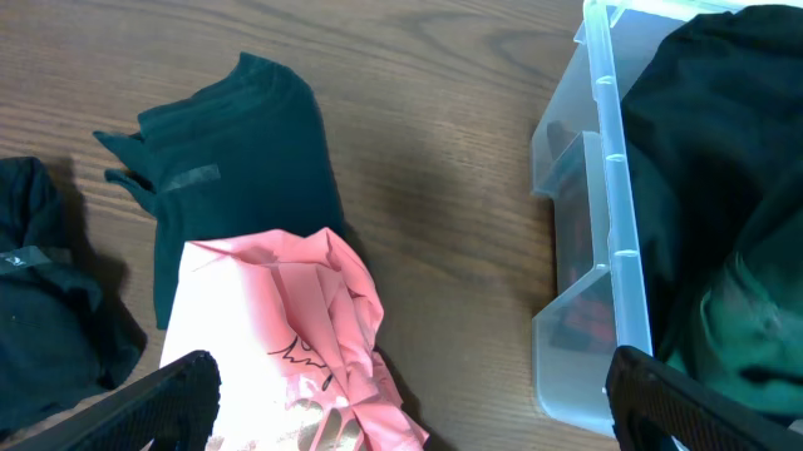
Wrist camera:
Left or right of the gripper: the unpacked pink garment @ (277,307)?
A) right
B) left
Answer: B) left
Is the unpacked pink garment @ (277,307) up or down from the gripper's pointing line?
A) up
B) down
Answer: B) down
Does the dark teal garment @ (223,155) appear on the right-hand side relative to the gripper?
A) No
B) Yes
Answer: A) No
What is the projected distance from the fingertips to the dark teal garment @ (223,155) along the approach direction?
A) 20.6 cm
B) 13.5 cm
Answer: A) 20.6 cm
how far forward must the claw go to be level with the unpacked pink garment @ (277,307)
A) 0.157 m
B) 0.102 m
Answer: B) 0.102 m
